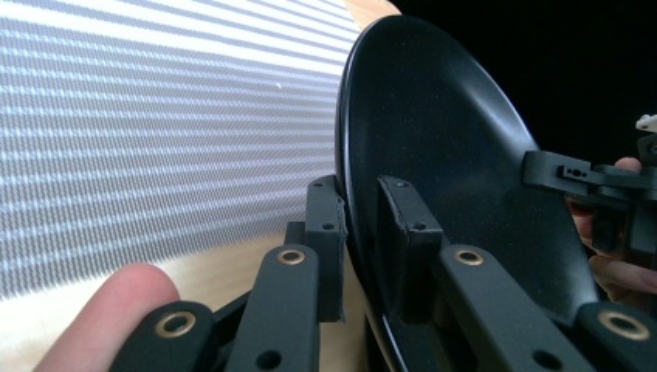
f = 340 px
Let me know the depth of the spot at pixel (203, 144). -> roughly 21.6 cm
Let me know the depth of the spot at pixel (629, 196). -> roughly 21.1 cm
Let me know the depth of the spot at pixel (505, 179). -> roughly 22.1 cm
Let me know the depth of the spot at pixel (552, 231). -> roughly 21.7 cm
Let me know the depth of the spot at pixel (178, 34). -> roughly 24.9 cm
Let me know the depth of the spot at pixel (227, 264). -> roughly 18.7 cm
